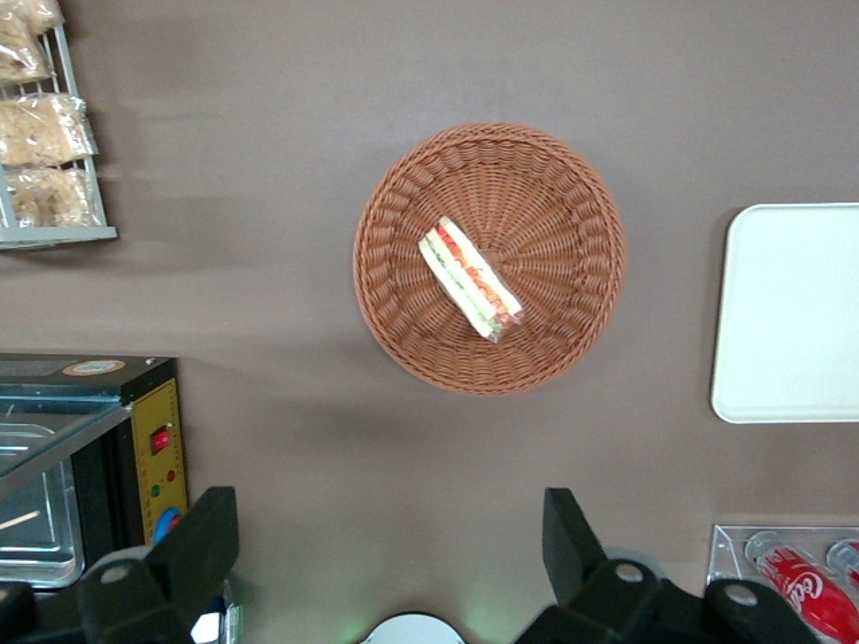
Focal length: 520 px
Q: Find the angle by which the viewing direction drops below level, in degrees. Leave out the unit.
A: 79
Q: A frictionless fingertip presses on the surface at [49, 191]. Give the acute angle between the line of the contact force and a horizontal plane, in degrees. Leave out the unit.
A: 62
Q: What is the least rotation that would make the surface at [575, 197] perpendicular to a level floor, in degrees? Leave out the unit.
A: 32
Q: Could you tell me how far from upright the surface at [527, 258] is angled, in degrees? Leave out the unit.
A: 88
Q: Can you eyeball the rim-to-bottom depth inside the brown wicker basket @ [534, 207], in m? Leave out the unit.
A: 0.043
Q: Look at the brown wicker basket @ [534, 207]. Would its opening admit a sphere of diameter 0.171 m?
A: yes
